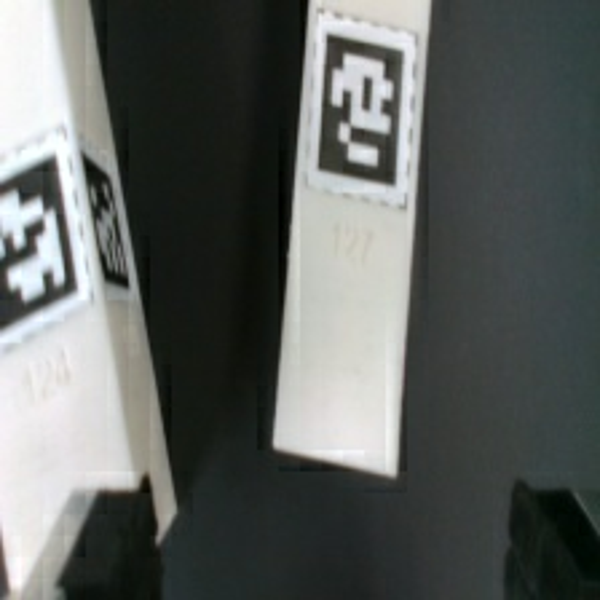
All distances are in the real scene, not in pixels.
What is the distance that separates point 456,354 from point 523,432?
0.026m

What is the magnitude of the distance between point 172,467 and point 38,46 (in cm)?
7.3

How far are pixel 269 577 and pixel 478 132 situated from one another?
10.4 cm

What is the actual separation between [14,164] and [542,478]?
15.7cm

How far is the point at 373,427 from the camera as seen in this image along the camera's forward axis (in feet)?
0.339

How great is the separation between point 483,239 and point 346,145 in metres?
0.059

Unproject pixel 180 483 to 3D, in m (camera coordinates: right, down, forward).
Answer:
(-0.038, 0.032, 0.129)

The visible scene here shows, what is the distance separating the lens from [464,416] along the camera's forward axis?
136mm

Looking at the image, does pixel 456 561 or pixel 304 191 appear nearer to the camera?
pixel 304 191

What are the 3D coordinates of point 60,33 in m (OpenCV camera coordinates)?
(-0.058, -0.035, 0.101)

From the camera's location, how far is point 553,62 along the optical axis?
0.460 ft

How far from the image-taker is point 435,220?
13.6 cm

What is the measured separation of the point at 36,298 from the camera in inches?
3.88

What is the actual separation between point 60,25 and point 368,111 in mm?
76

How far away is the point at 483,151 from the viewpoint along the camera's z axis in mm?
138

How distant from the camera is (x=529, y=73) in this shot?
0.139 m

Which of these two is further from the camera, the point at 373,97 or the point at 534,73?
the point at 534,73

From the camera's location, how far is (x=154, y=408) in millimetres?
123

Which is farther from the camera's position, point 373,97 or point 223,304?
point 223,304

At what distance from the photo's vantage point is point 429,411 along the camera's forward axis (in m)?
0.135

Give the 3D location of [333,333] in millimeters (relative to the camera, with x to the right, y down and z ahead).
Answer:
(7, 5, 103)
